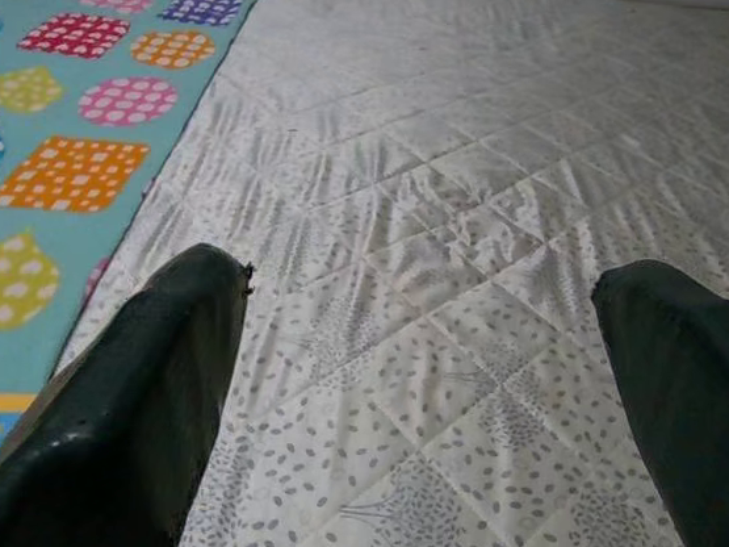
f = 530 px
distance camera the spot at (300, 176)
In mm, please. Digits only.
647

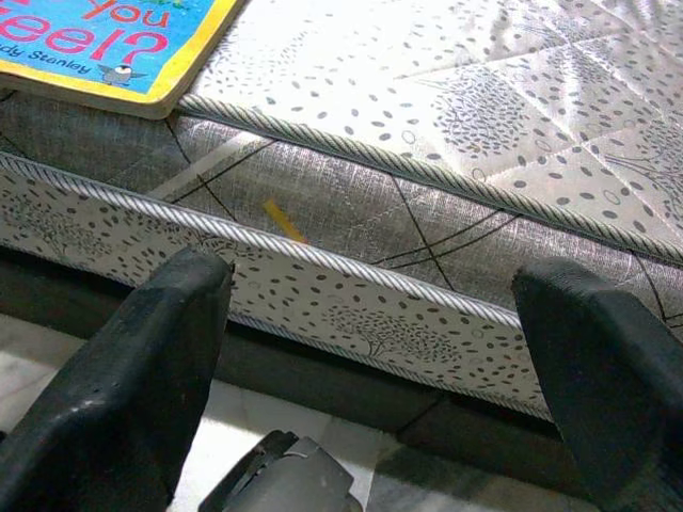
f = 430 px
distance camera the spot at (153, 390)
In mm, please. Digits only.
61

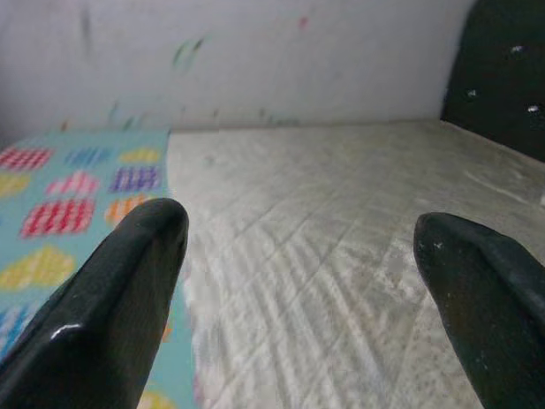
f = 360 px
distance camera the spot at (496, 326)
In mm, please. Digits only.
68

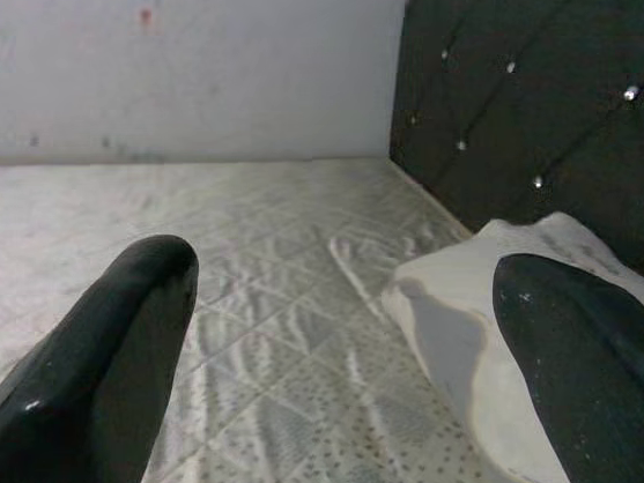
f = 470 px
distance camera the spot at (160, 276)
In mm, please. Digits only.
82

